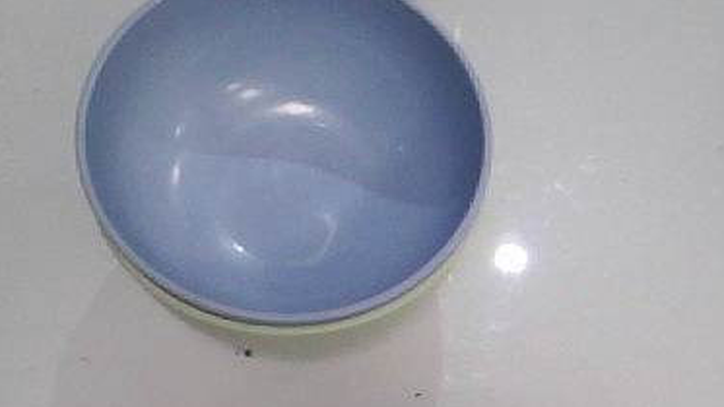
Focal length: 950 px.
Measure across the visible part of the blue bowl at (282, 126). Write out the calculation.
Physical span ≈ 13.4 cm
Edges: (78, 144), (486, 144)
Span in pixels = 486 − 78 = 408 px
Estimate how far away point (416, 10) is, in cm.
33.6
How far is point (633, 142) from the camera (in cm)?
41.3
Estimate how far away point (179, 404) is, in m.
0.346
